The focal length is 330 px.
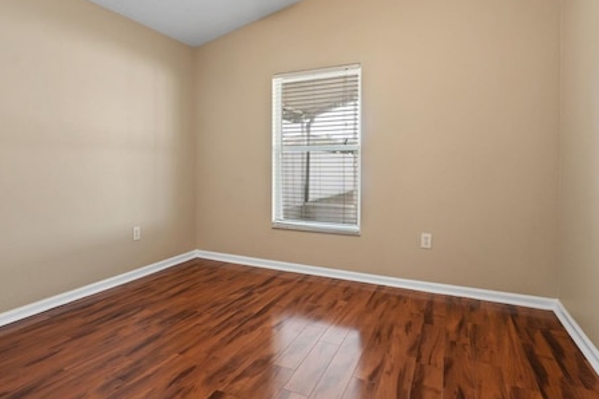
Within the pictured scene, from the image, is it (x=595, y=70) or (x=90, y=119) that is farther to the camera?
(x=90, y=119)

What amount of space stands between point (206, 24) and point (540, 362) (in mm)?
3643

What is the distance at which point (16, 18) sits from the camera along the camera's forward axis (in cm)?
202

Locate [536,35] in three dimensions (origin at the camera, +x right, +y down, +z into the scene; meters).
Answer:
(1.69, -1.19, 2.47)

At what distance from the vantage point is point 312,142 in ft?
10.8

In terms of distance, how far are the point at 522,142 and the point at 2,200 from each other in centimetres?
366

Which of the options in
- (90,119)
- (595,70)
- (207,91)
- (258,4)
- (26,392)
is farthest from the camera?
(207,91)

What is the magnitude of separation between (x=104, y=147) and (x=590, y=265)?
3.44m

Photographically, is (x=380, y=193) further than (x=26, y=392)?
Yes

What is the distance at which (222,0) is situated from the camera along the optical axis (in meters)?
2.83

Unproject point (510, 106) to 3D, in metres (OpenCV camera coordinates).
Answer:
(1.56, -0.70, 2.58)

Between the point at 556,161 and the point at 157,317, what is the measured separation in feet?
10.00

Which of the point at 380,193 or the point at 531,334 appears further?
the point at 380,193

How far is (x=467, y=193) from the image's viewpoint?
2.74 metres

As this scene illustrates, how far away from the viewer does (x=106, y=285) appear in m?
2.76

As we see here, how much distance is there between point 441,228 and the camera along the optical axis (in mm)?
2824

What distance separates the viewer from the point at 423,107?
2.79 m

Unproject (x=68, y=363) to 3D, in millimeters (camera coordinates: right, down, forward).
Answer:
(-1240, 871, 1720)

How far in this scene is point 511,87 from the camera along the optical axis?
2562mm

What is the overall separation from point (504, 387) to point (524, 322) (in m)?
0.89

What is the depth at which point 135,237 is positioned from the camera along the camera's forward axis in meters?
3.02

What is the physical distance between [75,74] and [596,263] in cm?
362

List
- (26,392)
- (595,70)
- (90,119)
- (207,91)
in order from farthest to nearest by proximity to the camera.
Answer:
(207,91), (90,119), (595,70), (26,392)
